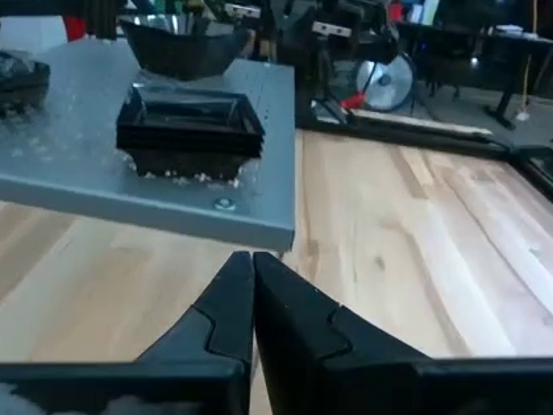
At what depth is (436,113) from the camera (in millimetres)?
4101

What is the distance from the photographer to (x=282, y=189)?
20.1 centimetres

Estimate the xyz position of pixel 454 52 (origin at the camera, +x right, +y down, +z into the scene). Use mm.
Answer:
(1673, -1475, 4273)

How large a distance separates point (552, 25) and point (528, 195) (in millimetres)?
4477

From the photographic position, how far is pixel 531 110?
4.692 m

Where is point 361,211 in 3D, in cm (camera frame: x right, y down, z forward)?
(10.1, 0.5, 54.1)

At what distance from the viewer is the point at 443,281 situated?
443mm

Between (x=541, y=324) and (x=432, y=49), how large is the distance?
4362mm

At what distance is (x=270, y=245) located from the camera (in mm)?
177

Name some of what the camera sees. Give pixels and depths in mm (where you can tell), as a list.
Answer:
- small square plate [190, 124]
- platform [65, 165]: 187 mm

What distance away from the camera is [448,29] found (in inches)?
163.67

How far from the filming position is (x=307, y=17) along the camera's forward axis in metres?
0.570

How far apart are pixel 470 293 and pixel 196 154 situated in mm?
348

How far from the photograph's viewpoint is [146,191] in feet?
0.586

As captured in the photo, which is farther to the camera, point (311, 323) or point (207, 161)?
point (207, 161)

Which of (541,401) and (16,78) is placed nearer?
(541,401)

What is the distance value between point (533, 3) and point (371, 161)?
14.370ft
